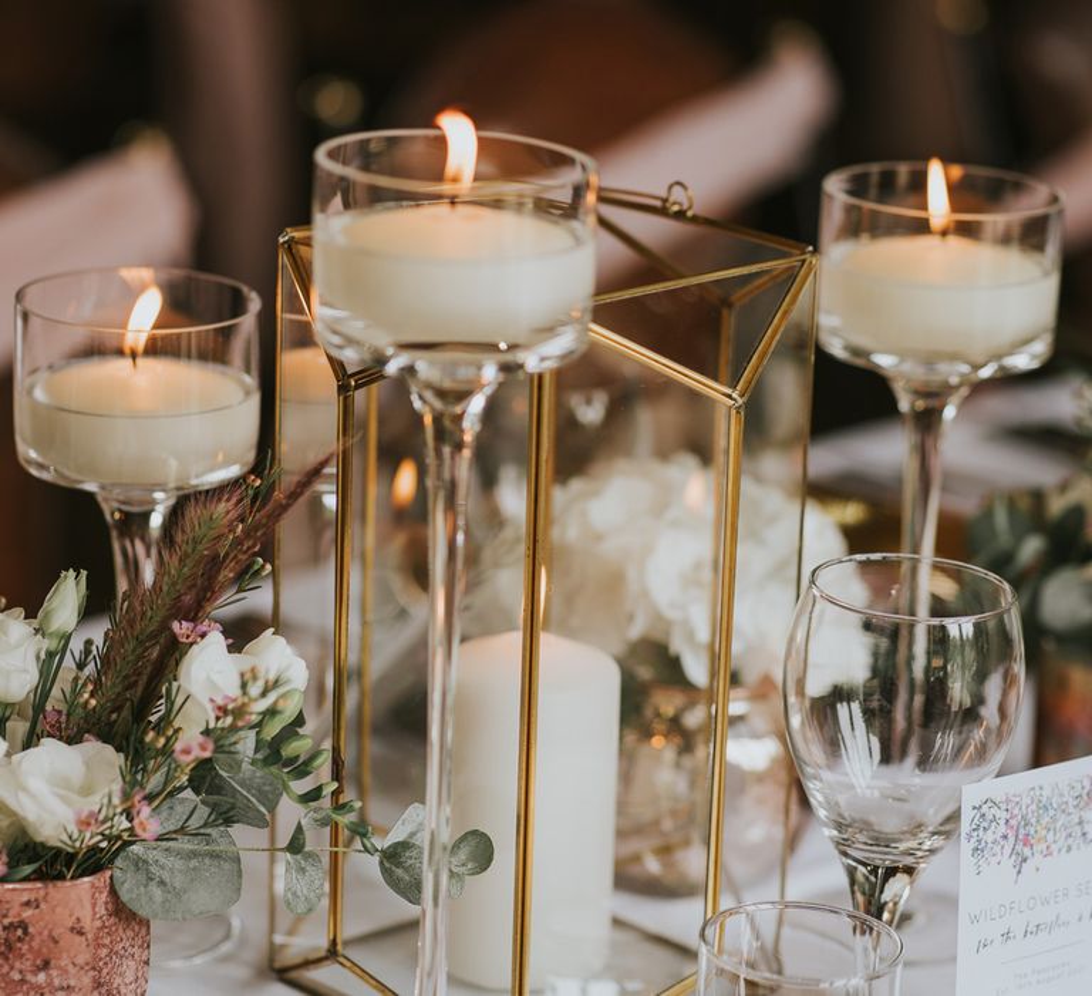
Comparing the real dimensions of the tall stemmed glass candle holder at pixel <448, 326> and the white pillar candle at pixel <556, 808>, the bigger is the tall stemmed glass candle holder.
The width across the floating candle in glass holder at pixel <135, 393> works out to 4 inches.
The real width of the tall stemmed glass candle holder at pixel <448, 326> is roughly 3 inches.
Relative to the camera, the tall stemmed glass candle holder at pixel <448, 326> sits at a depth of 34 inches.
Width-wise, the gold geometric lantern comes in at 8 inches.
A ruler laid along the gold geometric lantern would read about 14 inches.
